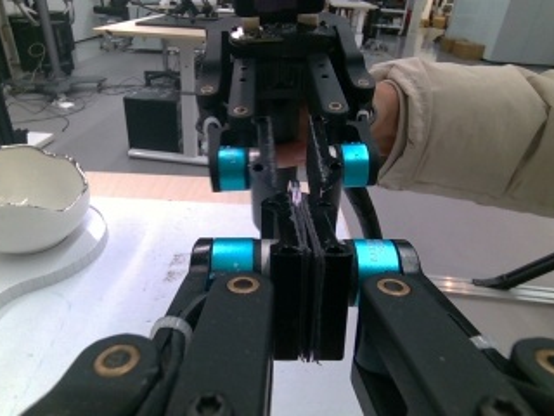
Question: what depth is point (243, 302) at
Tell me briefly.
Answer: The distance between the lens and point (243, 302) is 66 millimetres.

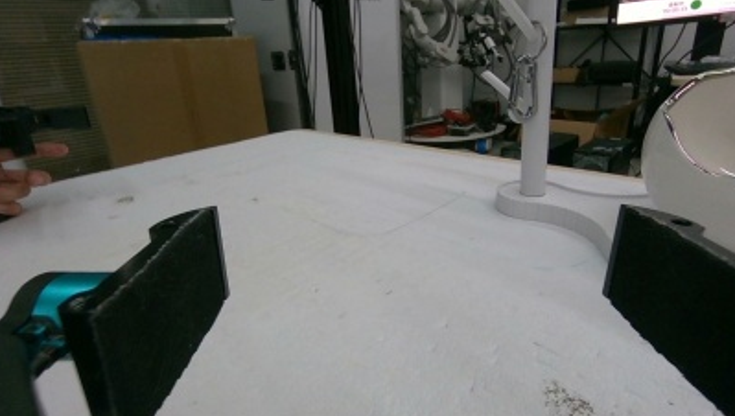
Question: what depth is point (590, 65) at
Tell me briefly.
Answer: The distance between the lens and point (590, 65) is 2570 millimetres.

